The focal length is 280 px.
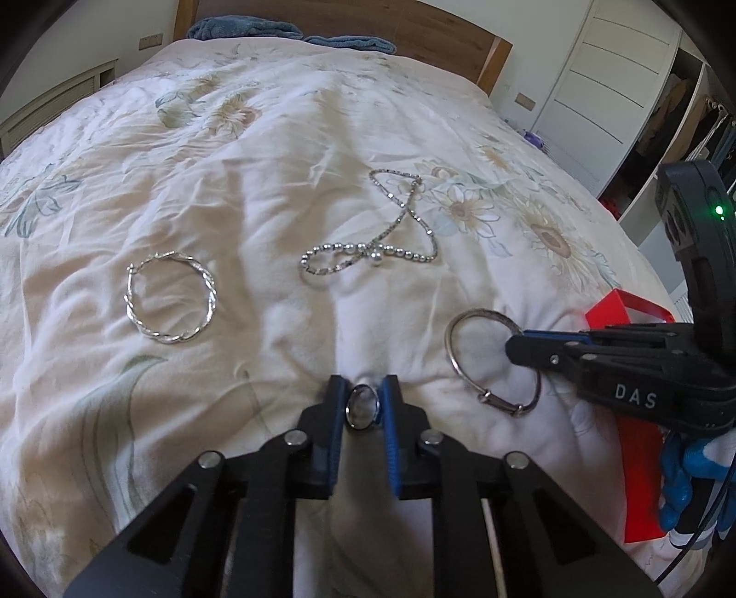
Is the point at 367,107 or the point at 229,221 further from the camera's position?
the point at 367,107

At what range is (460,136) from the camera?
36.2 cm

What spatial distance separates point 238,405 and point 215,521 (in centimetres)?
4.7

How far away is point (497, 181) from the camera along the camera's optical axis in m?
0.283

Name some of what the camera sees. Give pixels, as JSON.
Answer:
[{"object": "small silver ring", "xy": [363, 406]}, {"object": "twisted silver hoop", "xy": [169, 296]}, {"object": "wooden headboard", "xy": [414, 32]}, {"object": "wardrobe", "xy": [612, 83]}, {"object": "beaded silver necklace", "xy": [391, 234]}]

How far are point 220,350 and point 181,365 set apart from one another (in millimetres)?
17

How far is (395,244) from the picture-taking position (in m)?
0.159

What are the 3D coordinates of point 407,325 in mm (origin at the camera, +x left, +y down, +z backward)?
(-20, 8, -131)

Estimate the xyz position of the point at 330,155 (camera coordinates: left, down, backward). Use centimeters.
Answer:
(2.4, -11.1, -18.1)

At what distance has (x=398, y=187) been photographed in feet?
0.657

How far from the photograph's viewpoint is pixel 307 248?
136mm

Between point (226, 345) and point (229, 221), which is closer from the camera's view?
point (226, 345)

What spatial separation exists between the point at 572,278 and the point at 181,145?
35.8 cm

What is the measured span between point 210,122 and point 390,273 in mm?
241

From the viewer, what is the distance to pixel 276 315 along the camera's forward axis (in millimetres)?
115

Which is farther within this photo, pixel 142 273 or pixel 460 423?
pixel 460 423

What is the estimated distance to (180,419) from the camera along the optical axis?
0.074 metres

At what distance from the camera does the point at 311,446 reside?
0.075 m
